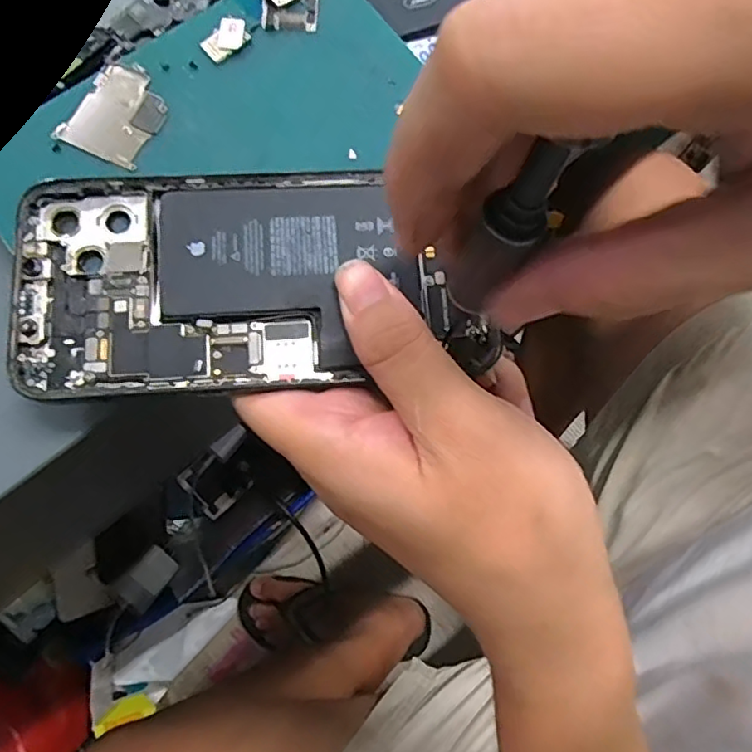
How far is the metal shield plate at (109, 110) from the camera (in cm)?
22.1
